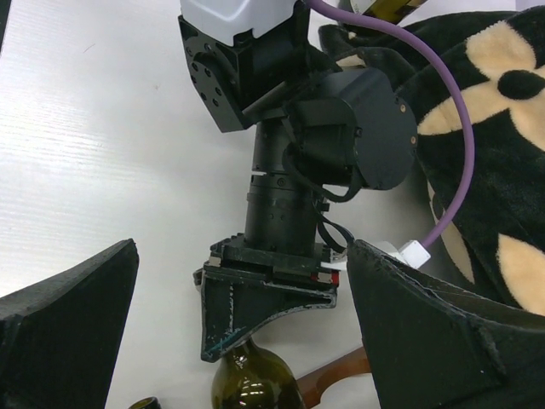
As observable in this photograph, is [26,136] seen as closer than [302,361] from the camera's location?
Yes

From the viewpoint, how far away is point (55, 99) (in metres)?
0.338

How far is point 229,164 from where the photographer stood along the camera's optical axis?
0.400 m

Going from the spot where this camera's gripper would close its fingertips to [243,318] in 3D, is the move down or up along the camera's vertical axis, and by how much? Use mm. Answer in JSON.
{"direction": "down", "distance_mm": 70}

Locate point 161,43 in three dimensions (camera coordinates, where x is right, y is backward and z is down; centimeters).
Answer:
(-12.0, -38.7, -17.4)

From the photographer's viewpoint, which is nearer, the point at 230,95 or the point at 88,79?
the point at 230,95

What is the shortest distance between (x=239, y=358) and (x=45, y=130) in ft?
0.892

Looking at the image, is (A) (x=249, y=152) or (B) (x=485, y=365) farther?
(A) (x=249, y=152)

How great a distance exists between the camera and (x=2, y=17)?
1.076 feet

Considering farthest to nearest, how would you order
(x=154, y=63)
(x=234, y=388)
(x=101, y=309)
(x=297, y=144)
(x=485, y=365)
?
(x=154, y=63), (x=234, y=388), (x=297, y=144), (x=101, y=309), (x=485, y=365)

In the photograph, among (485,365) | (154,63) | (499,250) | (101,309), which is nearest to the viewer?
(485,365)

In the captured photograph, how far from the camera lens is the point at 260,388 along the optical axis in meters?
0.286

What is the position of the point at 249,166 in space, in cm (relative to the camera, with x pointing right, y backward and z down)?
(-2.7, -40.9, -4.2)

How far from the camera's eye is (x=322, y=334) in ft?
1.375

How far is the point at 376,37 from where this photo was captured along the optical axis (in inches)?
18.36

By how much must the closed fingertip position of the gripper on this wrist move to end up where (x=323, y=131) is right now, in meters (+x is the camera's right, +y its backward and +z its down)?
(0.044, -0.081, -0.062)

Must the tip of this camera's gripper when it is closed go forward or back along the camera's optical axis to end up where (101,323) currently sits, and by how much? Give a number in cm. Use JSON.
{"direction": "back", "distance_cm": 4.1}

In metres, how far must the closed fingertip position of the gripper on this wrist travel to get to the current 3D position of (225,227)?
0.243

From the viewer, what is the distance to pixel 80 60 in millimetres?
351

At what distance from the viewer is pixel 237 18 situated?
0.653ft

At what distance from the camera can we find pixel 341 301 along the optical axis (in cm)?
43.5

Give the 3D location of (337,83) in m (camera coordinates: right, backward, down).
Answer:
(0.037, -0.217, -0.070)

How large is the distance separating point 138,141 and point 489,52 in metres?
0.336

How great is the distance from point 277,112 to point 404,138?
81 mm

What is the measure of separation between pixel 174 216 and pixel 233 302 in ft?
0.424

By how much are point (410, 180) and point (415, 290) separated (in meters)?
0.435

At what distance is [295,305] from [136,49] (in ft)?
0.995
